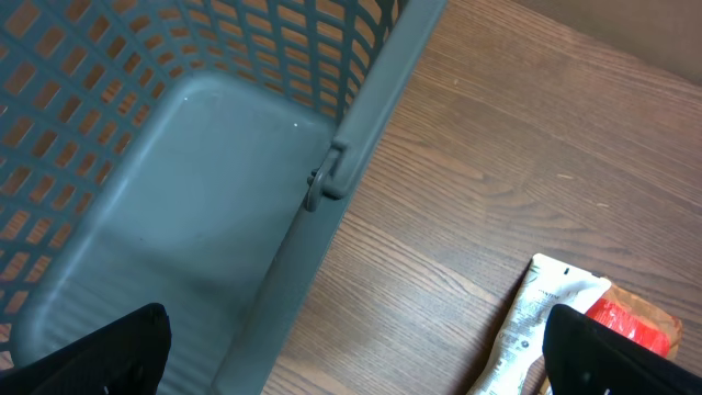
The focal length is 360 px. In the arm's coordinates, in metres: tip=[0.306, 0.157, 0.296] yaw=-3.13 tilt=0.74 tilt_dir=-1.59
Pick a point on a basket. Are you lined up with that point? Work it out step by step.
Basket: at (195, 110)
Going straight down, the gripper lands at: (344, 307)
Error right in the image: about -0.179 m
Error up in the image: about 0.220 m
Image right, in the arm's axes = (cos(yaw), sin(yaw)) = (cos(-3.13), sin(-3.13)) = (-1.000, -0.012)
Image up, in the arm's axes = (-sin(yaw), cos(yaw)) = (0.012, -1.000)
Move = error right * image right + error up * image up = -0.179 * (-1.000, -0.012) + 0.220 * (0.012, -1.000) = (0.182, -0.218) m
New position = tip + move = (0.306, 0.157) + (0.182, -0.218) = (0.488, -0.061) m
Length of the move = sqrt(0.182^2 + (-0.218)^2) = 0.284 m
Lined up (within 0.02 m)? 0.284 >= 0.02, so no
